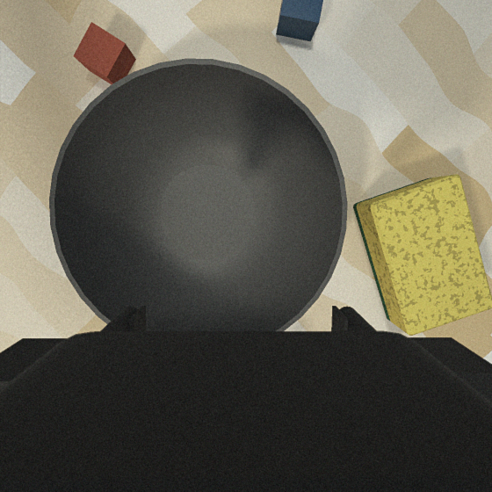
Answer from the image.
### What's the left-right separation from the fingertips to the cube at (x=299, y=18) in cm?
3.9 centimetres to the right or so.

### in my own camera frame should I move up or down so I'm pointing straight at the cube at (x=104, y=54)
Up from the camera's view.

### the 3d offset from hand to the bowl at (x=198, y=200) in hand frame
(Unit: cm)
3.0 centimetres to the left, 5.0 centimetres up and 11.7 centimetres forward from the fingertips.

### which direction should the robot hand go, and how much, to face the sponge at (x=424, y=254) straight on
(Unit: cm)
That's 12.5 centimetres to the right and 1.4 centimetres up.

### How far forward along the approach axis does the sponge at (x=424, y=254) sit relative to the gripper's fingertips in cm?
It's 8.6 centimetres.

